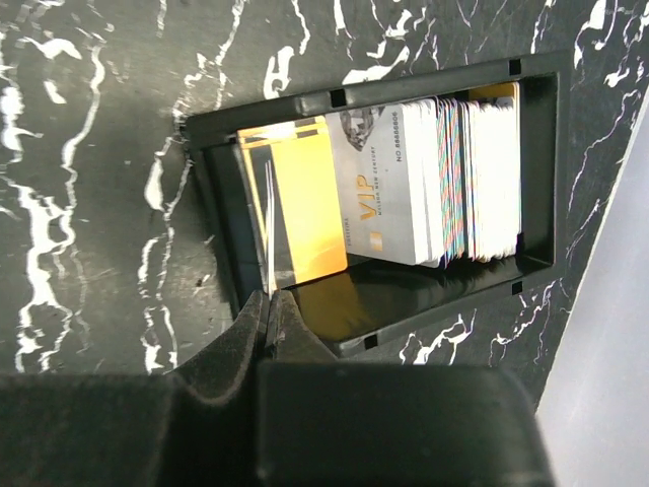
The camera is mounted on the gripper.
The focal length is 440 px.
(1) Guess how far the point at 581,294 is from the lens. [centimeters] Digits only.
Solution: 38.9
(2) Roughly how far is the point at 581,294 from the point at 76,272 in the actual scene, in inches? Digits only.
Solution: 15.3
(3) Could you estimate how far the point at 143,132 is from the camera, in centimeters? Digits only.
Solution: 22.2
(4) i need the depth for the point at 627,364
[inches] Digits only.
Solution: 14.9
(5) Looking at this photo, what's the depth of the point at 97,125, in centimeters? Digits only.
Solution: 21.3
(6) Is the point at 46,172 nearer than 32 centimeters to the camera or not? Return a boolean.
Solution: True
